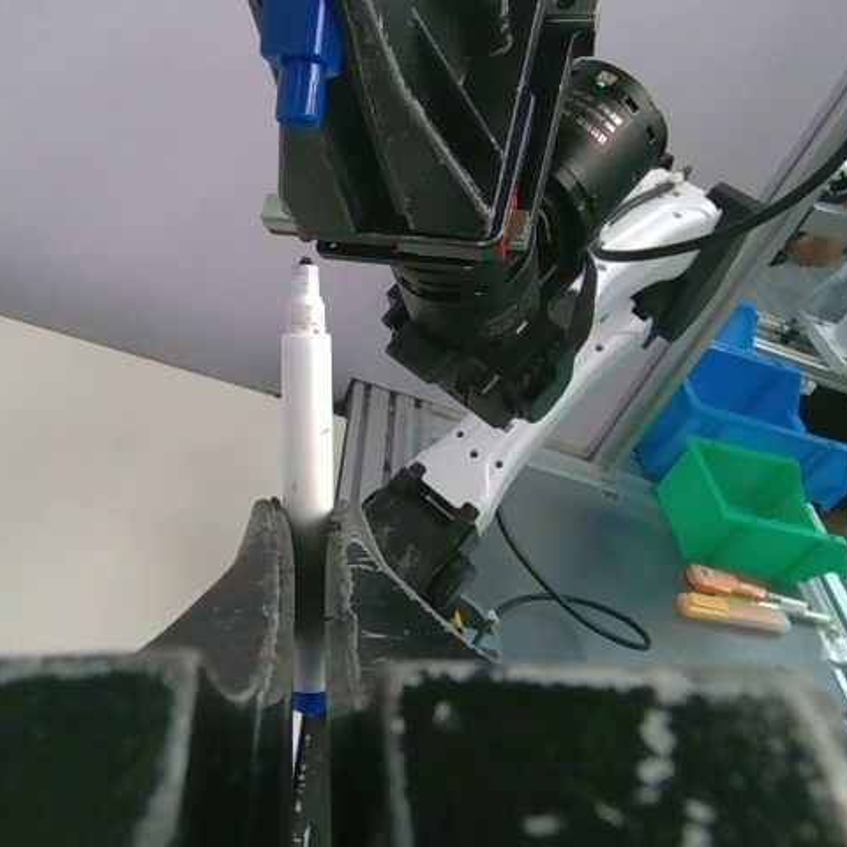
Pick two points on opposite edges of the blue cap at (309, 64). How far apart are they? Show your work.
Physical size ~ 1.2 cm
Edge pixels: (274, 64), (339, 64)
Size in pixels = 339 - 274 = 65 px
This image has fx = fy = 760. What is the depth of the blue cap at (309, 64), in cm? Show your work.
Distance = focal length * physical size / size in pixels = 760 * 1.2 / 65 = 14.0 cm
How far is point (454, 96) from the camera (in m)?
0.182
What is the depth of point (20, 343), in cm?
75.5
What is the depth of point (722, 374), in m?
0.927
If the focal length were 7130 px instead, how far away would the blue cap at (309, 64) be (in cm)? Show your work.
Distance = focal length * physical size / size in pixels = 7130 * 1.2 / 65 = 131.6 cm
